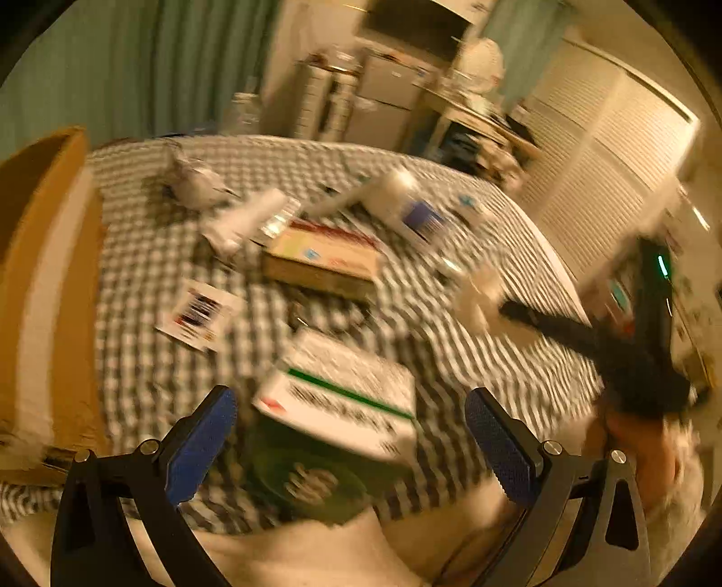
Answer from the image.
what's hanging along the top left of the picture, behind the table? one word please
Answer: curtain
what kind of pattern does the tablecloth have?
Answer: it has a dark and white checked pattern.
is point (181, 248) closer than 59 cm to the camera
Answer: yes
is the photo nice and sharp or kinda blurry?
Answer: it's kinda blurry, with a lot of the objects looking soft or smeared.
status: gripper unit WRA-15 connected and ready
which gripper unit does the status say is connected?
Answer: the status says unit WRA-15 is connected.
